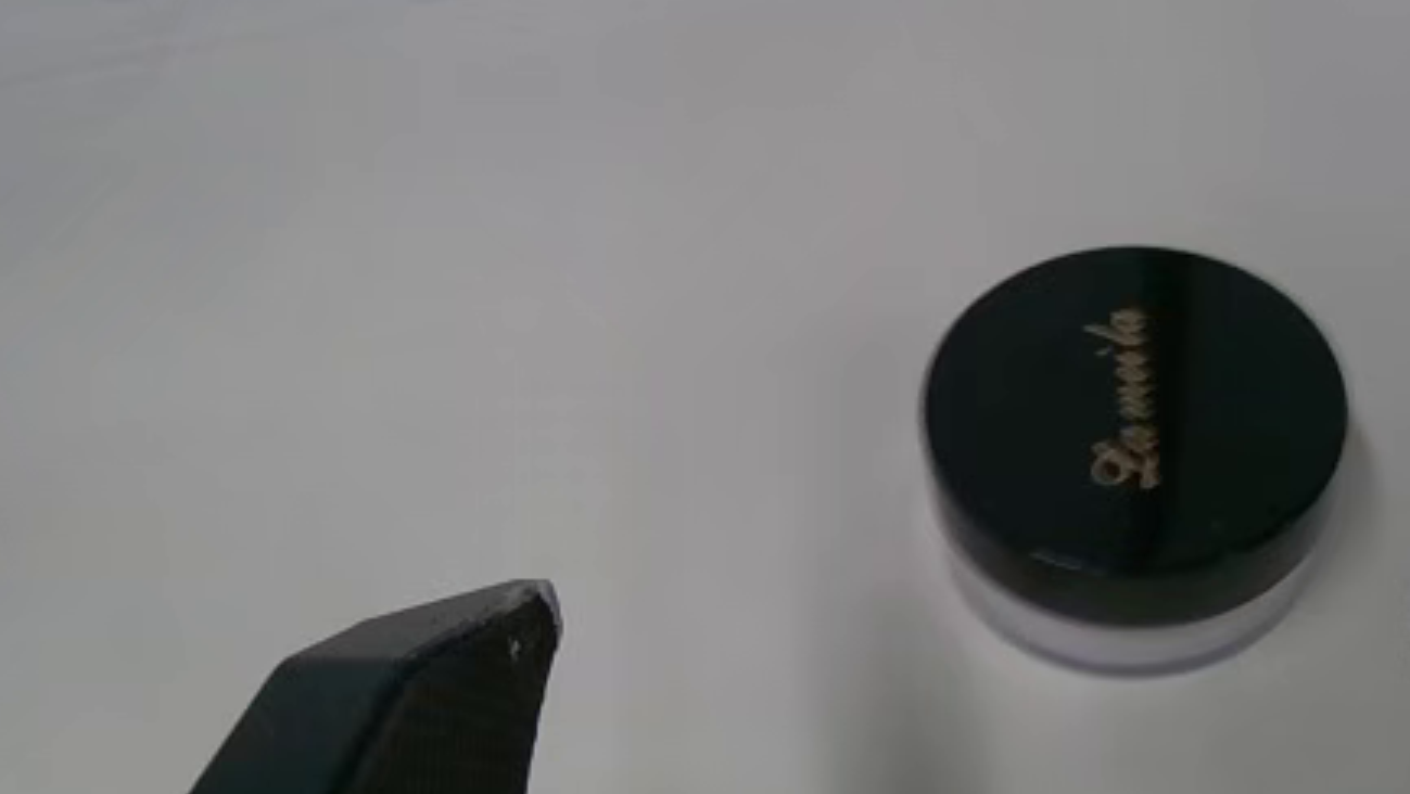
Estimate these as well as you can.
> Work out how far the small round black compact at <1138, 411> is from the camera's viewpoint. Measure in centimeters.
16.3
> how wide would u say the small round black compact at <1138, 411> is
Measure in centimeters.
5.0
